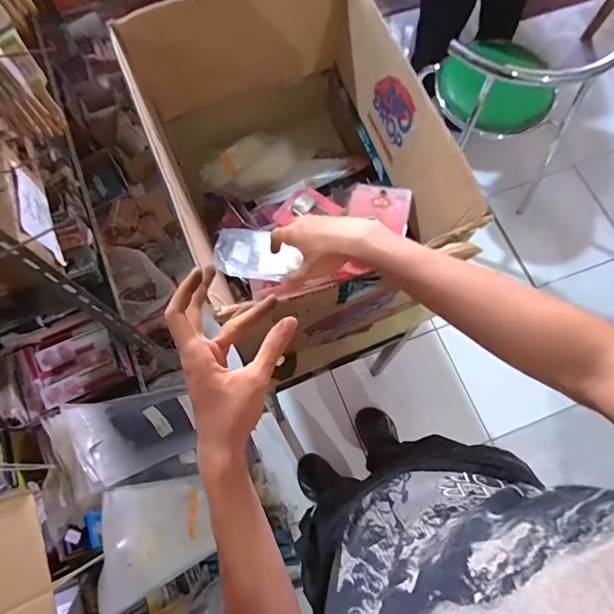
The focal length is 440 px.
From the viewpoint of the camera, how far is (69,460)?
1.530ft

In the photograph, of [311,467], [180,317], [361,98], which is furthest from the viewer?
[311,467]

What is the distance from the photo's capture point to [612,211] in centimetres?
174.3

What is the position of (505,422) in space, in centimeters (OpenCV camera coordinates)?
(65.2, 38.1, 144.0)

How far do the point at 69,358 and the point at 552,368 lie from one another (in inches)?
37.05

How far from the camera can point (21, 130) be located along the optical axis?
2.609 feet

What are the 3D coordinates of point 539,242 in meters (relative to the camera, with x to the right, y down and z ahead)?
(0.881, -0.245, 1.678)

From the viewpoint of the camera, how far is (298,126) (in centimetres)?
89.8

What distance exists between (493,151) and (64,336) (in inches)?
61.17

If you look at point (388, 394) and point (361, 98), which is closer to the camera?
point (361, 98)

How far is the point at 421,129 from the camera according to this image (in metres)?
0.574

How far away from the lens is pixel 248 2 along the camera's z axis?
0.641m

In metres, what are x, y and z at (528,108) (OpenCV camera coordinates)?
(0.679, -0.606, 1.362)

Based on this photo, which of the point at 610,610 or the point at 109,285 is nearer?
the point at 610,610

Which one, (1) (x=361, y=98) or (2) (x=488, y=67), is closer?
(1) (x=361, y=98)

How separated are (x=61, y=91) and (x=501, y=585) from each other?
186.2cm

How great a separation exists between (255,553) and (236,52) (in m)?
0.709

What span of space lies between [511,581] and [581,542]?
0.047 metres

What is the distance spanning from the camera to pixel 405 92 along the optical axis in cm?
58.3

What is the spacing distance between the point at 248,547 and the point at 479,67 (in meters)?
1.193

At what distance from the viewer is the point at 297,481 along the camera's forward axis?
54.23 inches

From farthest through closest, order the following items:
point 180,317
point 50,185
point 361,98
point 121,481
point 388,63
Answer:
point 50,185, point 361,98, point 388,63, point 121,481, point 180,317

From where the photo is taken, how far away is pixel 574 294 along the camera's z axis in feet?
5.387
